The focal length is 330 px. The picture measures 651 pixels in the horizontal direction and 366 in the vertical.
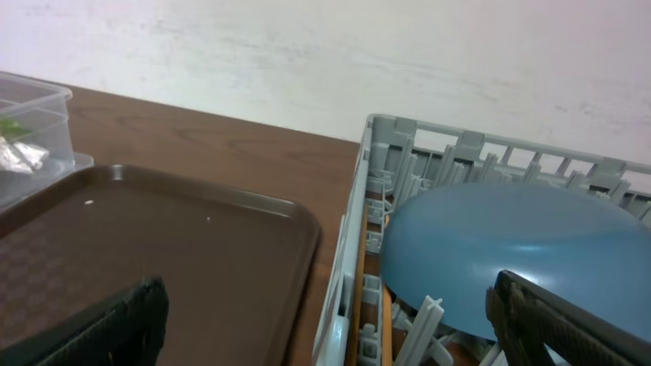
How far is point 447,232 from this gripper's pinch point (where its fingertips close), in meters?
0.166

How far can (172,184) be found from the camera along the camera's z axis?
0.407 m

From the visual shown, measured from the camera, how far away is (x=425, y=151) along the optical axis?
478 mm

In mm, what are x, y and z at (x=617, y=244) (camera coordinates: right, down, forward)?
(181, 39, 201)

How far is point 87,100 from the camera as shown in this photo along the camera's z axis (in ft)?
1.989

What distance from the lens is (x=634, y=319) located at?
18.4cm

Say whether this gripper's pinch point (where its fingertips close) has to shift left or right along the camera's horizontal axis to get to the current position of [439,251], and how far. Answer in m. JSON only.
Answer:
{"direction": "right", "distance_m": 0.081}

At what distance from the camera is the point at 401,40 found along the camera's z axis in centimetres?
52.1

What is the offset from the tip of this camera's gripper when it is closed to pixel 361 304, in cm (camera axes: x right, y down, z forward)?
(3.4, 7.3, 19.4)

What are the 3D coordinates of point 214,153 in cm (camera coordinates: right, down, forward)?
(-16.6, -4.4, 50.6)

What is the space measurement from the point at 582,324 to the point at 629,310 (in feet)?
0.578

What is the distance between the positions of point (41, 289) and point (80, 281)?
26 millimetres

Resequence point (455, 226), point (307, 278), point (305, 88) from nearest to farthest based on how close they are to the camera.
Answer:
point (455, 226), point (307, 278), point (305, 88)

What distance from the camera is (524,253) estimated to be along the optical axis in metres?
0.202

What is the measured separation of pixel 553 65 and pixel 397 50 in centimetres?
23.9

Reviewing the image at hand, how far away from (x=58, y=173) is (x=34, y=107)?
0.086 meters

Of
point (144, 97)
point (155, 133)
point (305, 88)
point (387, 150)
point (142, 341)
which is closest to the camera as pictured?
point (142, 341)

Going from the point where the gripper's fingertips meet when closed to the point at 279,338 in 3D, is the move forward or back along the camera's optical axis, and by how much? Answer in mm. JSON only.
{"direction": "forward", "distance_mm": 161}

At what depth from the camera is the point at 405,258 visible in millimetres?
249

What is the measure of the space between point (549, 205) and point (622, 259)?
0.209 ft

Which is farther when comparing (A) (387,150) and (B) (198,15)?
(B) (198,15)

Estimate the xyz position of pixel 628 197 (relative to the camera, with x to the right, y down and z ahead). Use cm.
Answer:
(41.7, 2.2, 44.7)

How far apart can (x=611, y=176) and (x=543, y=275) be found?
0.362m

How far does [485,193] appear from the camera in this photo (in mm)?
283

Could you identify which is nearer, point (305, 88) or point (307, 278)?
point (307, 278)

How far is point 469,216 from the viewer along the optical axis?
24.9cm

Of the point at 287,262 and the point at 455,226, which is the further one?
the point at 287,262
